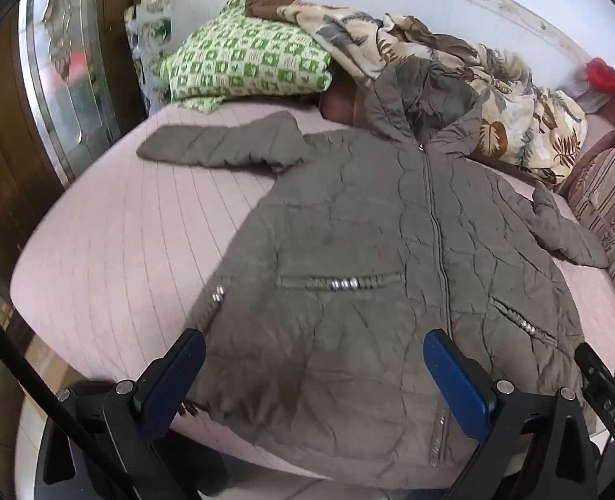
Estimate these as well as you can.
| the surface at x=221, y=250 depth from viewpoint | 323 mm |
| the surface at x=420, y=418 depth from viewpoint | 173 mm |
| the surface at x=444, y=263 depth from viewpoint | 294 mm |
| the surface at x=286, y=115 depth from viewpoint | 456 mm |
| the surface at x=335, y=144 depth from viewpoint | 486 mm |
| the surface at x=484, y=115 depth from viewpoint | 507 mm |
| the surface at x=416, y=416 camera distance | 174 mm |
